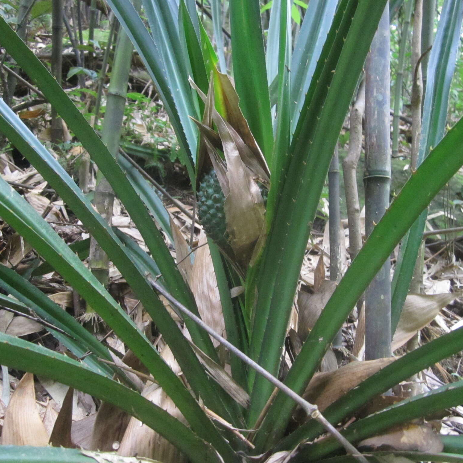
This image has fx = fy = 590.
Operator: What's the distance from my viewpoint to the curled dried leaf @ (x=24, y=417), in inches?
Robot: It's roughly 36.3 inches from the lens.
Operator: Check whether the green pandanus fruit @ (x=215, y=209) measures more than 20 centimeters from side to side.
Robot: No
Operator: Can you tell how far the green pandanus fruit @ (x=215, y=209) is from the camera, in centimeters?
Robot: Close to 90.1 centimeters.
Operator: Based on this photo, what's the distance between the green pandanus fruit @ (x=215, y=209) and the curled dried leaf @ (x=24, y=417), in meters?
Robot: About 0.445 meters.
